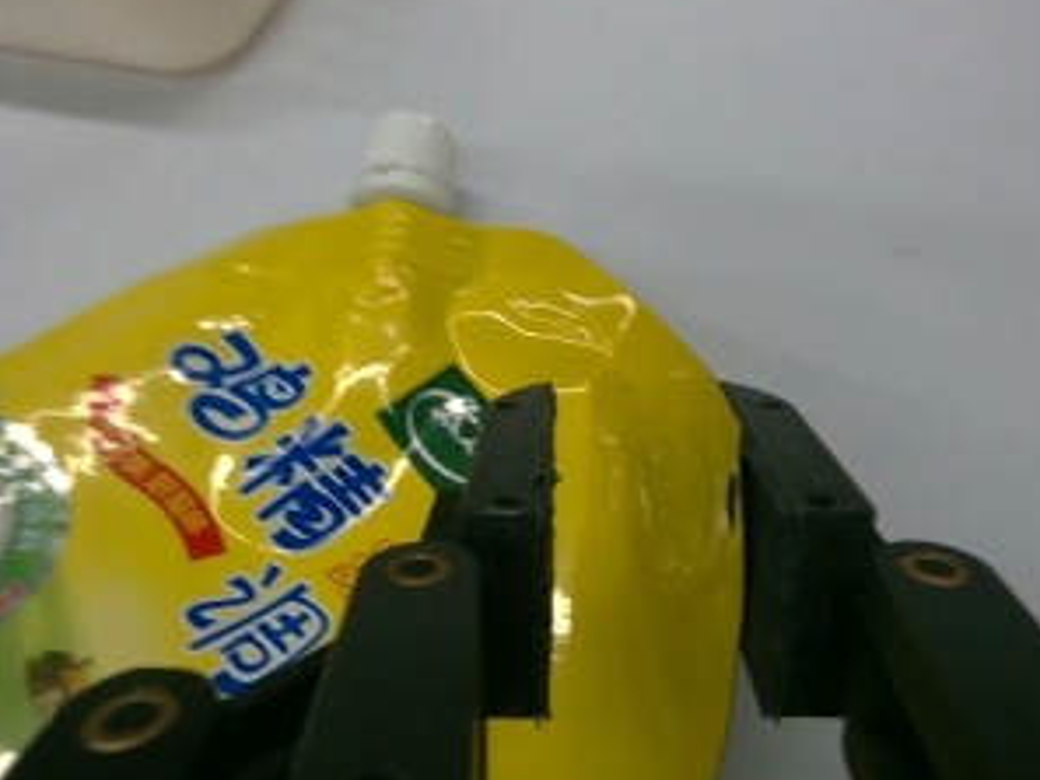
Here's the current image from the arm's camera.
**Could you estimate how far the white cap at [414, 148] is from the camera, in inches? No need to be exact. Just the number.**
6

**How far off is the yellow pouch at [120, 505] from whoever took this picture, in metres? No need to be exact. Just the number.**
0.13

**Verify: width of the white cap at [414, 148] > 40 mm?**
No

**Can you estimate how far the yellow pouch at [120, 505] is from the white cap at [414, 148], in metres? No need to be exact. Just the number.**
0.09

